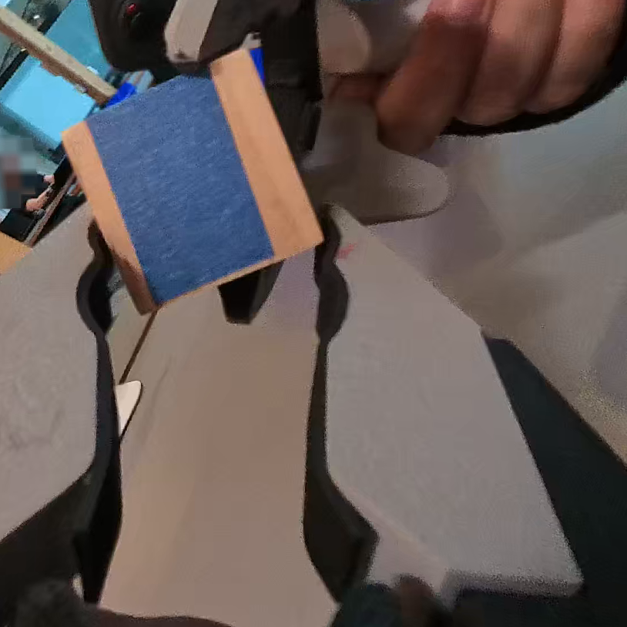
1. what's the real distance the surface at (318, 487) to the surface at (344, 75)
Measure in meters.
As the crow flies, the surface at (318, 487) to the surface at (344, 75) is 0.164 metres.
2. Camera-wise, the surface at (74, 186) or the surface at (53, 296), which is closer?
When the surface at (74, 186) and the surface at (53, 296) are compared by distance to the camera, the closer is the surface at (53, 296).
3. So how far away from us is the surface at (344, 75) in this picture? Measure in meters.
Looking through the camera, the surface at (344, 75) is about 0.205 metres away.
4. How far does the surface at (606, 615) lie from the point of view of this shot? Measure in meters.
Relative to the camera, the surface at (606, 615) sits at a depth of 0.067 metres.
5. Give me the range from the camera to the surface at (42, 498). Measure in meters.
The surface at (42, 498) has a depth from the camera of 0.067 metres.
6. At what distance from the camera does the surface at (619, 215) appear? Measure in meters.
From the look of it, the surface at (619, 215) is 0.297 metres from the camera.
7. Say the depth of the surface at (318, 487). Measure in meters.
The z-distance from the camera to the surface at (318, 487) is 0.075 metres.
